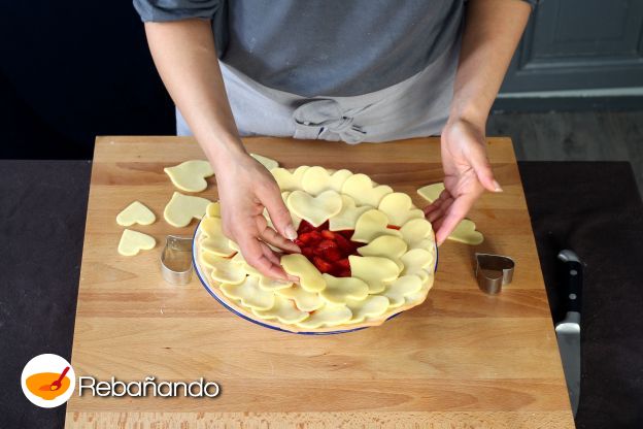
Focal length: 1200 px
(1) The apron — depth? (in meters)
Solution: It's roughly 1.51 m from the lens.
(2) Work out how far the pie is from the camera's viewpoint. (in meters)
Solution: I'd estimate 1.35 m.
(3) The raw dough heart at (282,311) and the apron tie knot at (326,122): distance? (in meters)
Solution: I get 0.32 m.
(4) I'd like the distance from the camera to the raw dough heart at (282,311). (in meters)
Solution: Close to 1.29 m.
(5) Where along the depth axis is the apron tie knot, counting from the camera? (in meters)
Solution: 1.52 m.
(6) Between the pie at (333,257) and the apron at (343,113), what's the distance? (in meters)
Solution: They're about 0.24 m apart.
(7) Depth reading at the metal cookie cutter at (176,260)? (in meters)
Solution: The camera is 1.40 m from the metal cookie cutter at (176,260).
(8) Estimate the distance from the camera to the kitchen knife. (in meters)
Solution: Roughly 1.49 m from the viewpoint.
